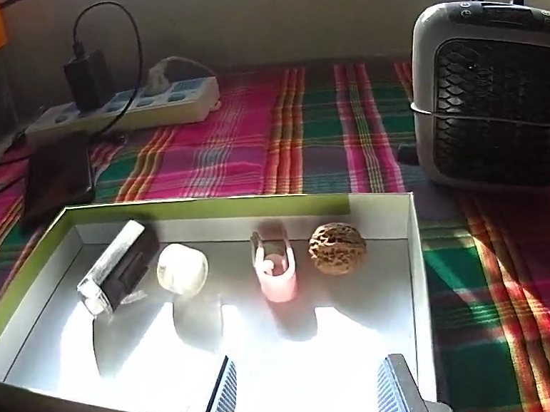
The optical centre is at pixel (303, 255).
Query: Can you work out the 3D position of the walnut relative to the camera? Please use x right, y down, z forward and give the numbers in cm.
Result: [1.9, -0.4, 24.0]
